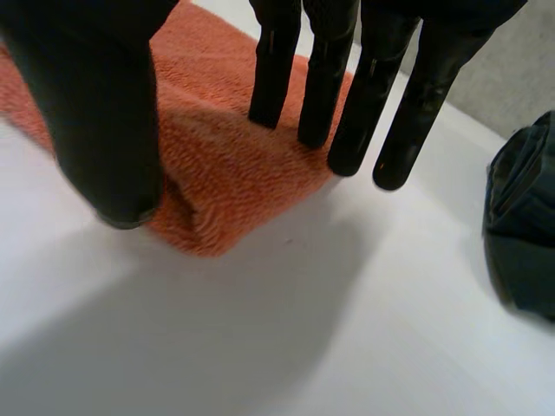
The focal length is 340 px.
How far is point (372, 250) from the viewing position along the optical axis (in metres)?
0.176

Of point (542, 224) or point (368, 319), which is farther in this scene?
point (542, 224)

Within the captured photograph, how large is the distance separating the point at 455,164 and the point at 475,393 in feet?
0.814

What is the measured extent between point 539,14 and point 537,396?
1.831 ft

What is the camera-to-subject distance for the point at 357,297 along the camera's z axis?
14.7 centimetres

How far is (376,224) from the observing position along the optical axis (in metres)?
0.195

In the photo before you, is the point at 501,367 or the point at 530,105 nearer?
the point at 501,367

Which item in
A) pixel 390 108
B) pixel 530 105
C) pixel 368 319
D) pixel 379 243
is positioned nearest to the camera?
pixel 368 319

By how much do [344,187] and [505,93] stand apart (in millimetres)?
489

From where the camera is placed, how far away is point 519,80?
20.58 inches

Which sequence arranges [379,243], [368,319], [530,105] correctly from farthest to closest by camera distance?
[530,105] > [379,243] > [368,319]

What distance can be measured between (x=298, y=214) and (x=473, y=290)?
106 millimetres

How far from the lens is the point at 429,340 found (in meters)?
0.146

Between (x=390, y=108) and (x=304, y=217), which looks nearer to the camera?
(x=304, y=217)

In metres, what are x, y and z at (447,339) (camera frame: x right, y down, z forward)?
(0.077, 0.060, 0.150)

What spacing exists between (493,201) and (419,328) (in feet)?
0.560

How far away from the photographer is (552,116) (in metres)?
0.280

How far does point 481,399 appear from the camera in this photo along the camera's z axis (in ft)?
0.438

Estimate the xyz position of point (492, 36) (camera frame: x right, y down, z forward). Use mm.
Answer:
(337, -260, 522)

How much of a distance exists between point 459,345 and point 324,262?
0.228ft

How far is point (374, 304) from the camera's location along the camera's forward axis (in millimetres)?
148

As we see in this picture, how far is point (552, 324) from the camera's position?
186mm

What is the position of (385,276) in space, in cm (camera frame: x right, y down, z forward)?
(5.4, 3.4, 16.5)
